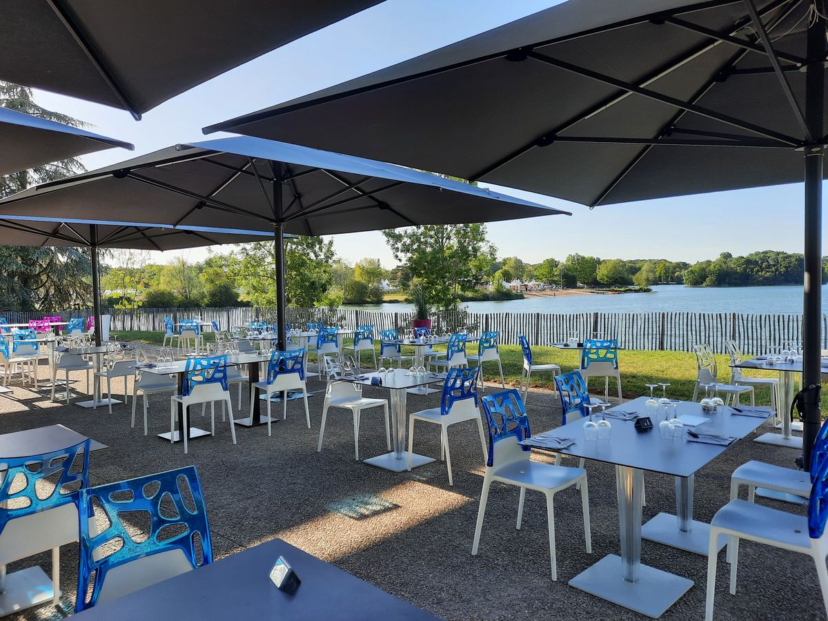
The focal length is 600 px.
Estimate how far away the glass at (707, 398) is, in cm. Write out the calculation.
Opposite edges: (705, 383), (708, 413)
Physical span ≈ 18.6 cm
Span in pixels = sqrt((708 - 705)^2 + (413 - 383)^2) = 30 px
Depth = focal length * physical span / span in pixels = 600 * 18.6 / 30 = 372.0 cm
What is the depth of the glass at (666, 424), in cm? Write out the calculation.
Opposite edges: (665, 404), (667, 439)
Physical span ≈ 17.4 cm
Span in pixels = sqrt((667 - 665)^2 + (439 - 404)^2) = 35 px
Depth = focal length * physical span / span in pixels = 600 * 17.4 / 35 = 298.3 cm
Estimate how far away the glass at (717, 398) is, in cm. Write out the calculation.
Opposite edges: (715, 382), (722, 407)
Physical span ≈ 15.6 cm
Span in pixels = sqrt((722 - 715)^2 + (407 - 382)^2) = 26 px
Depth = focal length * physical span / span in pixels = 600 * 15.6 / 26 = 360.0 cm
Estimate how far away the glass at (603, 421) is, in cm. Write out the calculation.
Opposite edges: (603, 404), (604, 440)
Physical span ≈ 17.8 cm
Span in pixels = sqrt((604 - 603)^2 + (440 - 404)^2) = 36 px
Depth = focal length * physical span / span in pixels = 600 * 17.8 / 36 = 296.7 cm
